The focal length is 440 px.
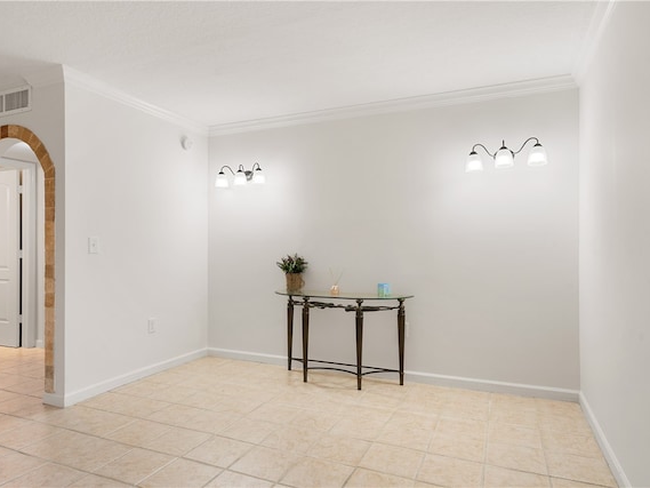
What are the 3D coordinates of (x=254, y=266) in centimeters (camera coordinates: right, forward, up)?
(-75, 460, -24)

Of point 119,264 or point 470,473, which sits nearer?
point 470,473

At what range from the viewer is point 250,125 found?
459 cm

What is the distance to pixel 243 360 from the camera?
4.63m

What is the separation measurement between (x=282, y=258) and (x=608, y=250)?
9.19 feet

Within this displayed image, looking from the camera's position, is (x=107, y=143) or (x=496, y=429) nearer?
(x=496, y=429)

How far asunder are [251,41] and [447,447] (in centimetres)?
281

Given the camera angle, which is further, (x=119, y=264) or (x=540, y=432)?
(x=119, y=264)

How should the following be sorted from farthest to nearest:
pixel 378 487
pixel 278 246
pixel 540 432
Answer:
1. pixel 278 246
2. pixel 540 432
3. pixel 378 487

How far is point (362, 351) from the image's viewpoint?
163 inches

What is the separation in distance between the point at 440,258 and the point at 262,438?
210cm

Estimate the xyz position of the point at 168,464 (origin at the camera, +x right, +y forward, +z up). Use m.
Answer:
(-0.87, 2.42, -1.22)

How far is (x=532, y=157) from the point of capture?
3343 millimetres

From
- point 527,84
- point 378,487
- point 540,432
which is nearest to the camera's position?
point 378,487

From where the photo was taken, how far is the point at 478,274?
3.75 m

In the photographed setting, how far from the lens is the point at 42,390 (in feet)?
11.8

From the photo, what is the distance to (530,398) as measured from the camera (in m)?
3.54

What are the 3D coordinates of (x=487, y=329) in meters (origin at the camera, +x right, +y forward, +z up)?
(1.36, 3.72, -0.72)

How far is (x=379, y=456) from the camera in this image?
2.54m

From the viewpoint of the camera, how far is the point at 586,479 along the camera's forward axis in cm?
232

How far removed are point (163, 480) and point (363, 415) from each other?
4.72 ft

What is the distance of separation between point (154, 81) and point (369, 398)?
3.07m

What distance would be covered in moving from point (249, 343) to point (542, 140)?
333 centimetres
